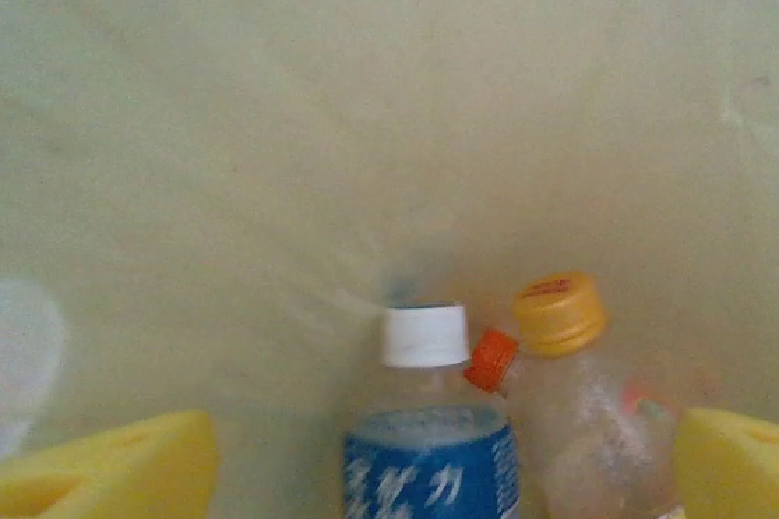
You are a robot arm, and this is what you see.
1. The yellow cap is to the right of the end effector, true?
Yep
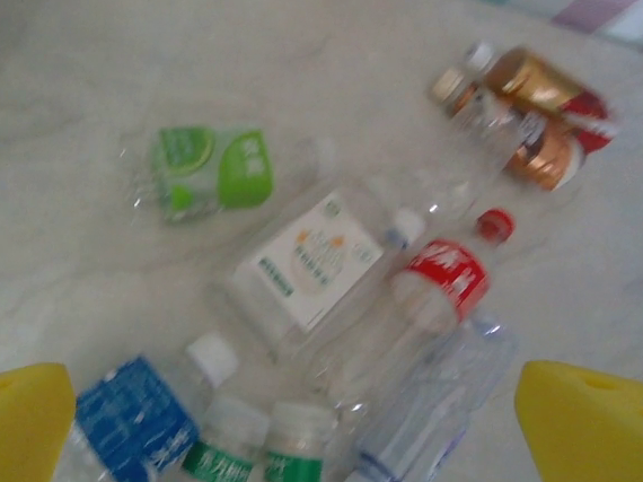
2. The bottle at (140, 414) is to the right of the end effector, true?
Nope
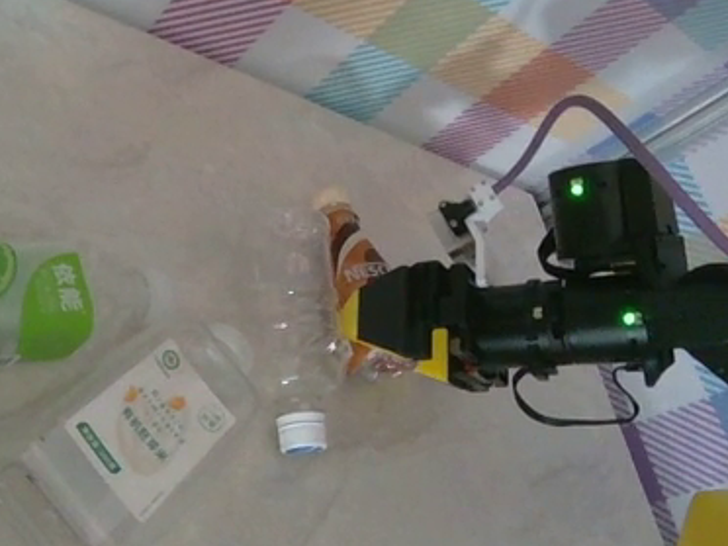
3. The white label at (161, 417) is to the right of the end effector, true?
Nope
